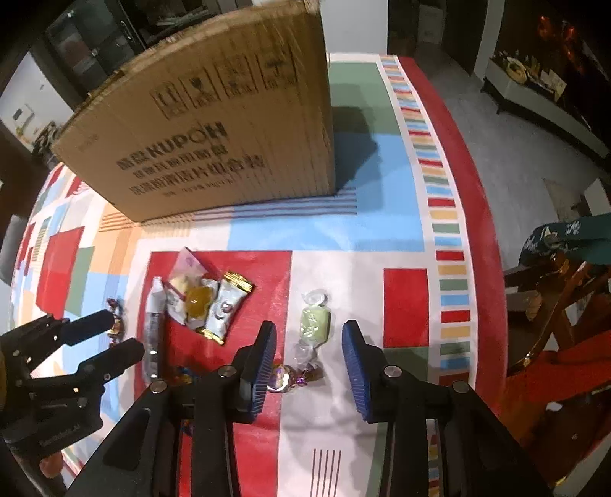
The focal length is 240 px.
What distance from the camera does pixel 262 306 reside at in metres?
0.178

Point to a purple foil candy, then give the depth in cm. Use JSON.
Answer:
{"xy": [286, 377], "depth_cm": 14.7}

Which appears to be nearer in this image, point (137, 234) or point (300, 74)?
point (300, 74)

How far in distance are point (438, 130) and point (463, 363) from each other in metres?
0.244

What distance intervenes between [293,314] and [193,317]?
0.273 feet

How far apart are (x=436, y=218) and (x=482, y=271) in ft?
0.204

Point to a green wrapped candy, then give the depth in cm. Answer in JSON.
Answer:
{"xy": [314, 325], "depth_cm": 16.1}

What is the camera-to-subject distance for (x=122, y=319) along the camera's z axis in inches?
7.57

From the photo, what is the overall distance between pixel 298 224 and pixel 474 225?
15.9 cm

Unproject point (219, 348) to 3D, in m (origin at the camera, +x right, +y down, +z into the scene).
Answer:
(-0.073, 0.068, 0.171)

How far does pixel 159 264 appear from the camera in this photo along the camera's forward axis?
0.206 m

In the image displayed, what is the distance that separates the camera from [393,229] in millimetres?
183

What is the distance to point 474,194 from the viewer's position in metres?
0.178

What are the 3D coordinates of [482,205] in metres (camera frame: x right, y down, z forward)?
(0.162, -0.054, 0.173)

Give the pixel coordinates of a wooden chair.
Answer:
[554, 306]

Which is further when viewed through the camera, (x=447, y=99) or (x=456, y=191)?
(x=447, y=99)

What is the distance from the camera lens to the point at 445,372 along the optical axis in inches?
5.56

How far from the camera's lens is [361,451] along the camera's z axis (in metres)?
0.131

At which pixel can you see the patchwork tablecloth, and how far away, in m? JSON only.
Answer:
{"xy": [401, 229], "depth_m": 0.182}

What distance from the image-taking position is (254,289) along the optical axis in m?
0.183

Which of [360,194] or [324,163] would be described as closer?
[324,163]
